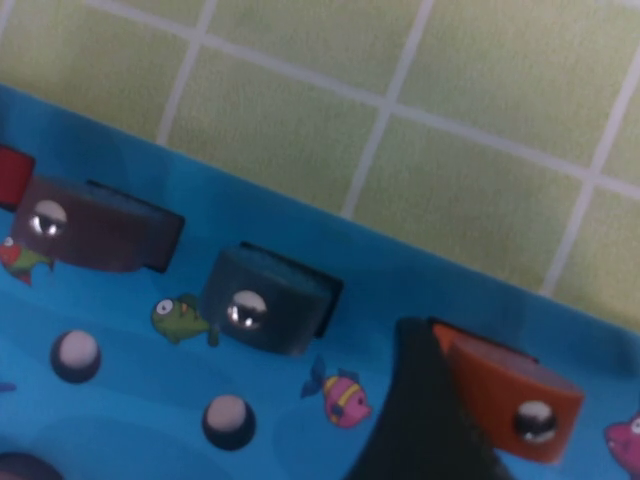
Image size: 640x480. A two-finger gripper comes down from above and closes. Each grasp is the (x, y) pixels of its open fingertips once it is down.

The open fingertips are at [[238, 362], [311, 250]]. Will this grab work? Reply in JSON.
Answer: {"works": true}

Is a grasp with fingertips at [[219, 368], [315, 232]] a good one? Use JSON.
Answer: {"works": true}

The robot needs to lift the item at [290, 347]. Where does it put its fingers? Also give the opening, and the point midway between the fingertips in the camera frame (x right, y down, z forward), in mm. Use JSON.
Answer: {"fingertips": [[241, 380], [311, 235]], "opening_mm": 37, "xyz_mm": [-8, 14, 139]}

